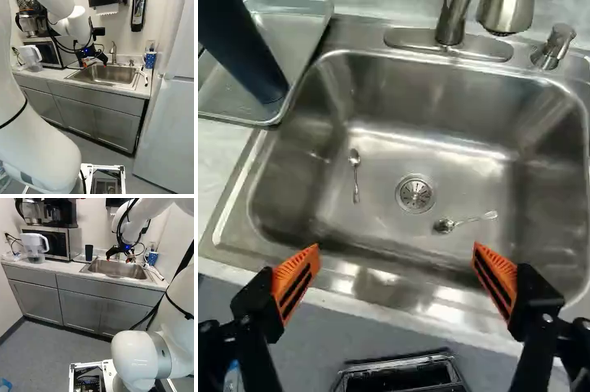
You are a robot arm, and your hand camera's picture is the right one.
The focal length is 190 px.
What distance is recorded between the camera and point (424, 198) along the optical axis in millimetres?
548

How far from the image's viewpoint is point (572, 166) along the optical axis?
0.36 metres

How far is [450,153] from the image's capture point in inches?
22.56

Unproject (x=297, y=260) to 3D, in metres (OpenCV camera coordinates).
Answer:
(-0.075, 0.050, 0.147)

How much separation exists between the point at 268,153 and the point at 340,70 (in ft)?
0.81

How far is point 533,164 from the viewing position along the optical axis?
47.6 cm

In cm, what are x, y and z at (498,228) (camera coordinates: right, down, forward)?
(27.0, 8.4, 49.9)

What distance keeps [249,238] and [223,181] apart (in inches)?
4.65

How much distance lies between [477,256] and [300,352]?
129.8cm

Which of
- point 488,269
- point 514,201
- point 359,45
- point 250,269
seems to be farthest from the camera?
point 514,201

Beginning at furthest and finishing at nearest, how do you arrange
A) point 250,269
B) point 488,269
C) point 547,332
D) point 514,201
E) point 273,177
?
point 514,201 → point 273,177 → point 250,269 → point 488,269 → point 547,332

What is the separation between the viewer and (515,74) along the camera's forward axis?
1.271 ft

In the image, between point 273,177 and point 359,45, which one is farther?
point 359,45

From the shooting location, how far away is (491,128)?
0.51m

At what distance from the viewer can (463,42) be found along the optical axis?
39.7 centimetres

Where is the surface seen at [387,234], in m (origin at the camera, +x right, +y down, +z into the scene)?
(-0.020, 0.104, 0.517)

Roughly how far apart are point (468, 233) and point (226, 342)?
498 mm

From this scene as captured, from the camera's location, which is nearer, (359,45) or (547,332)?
(547,332)

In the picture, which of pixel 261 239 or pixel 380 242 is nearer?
pixel 261 239

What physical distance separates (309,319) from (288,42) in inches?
48.42

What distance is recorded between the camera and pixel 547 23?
391 mm

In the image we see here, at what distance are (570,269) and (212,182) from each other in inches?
24.04

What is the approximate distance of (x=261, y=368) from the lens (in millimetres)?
79
